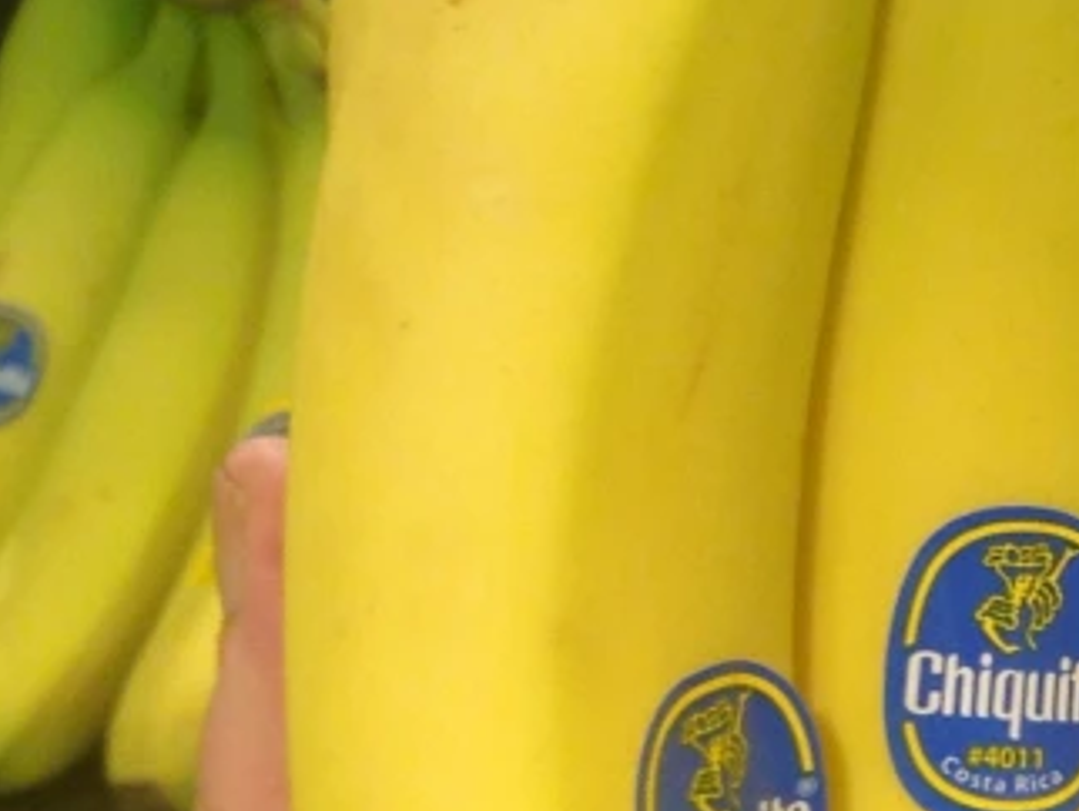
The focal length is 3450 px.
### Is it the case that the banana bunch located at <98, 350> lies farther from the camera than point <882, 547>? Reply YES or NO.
YES

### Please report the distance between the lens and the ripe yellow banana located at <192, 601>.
29.9 inches or so.

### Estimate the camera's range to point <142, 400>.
That's 30.7 inches.

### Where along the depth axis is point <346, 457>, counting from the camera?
18.0 inches from the camera.

